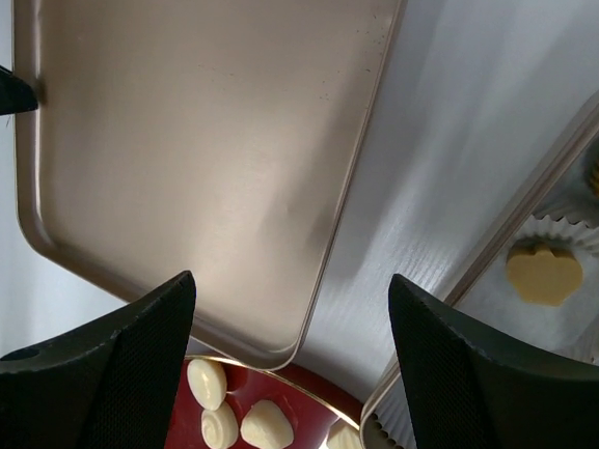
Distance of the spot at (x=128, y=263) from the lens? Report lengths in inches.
9.3 inches

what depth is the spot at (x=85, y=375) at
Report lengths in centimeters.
7.0 centimeters

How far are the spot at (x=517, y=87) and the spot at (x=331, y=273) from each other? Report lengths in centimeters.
12.5 centimeters

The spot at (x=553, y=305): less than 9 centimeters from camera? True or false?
False

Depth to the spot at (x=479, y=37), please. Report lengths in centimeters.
17.0 centimeters

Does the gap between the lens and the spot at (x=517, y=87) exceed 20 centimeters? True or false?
False

